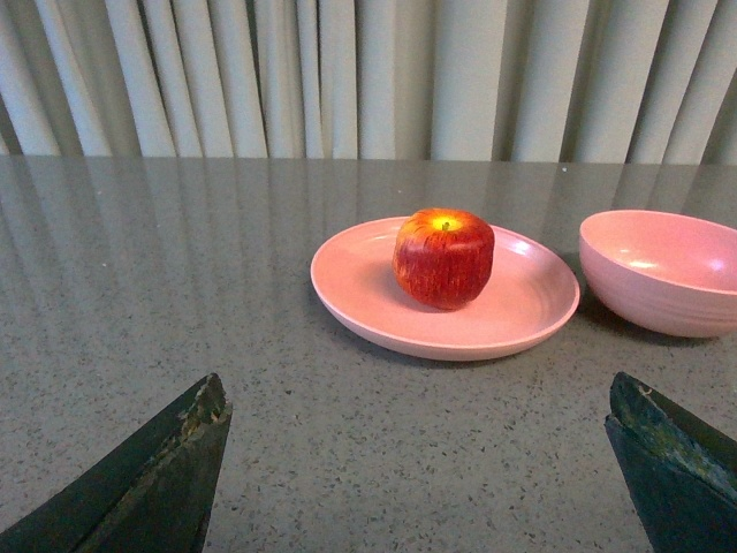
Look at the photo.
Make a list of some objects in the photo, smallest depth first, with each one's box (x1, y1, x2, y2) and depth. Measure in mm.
- red apple: [393, 209, 495, 310]; 298 mm
- pink plate: [311, 217, 579, 361]; 355 mm
- pink bowl: [579, 210, 737, 338]; 370 mm
- white curtain: [0, 0, 737, 165]; 680 mm

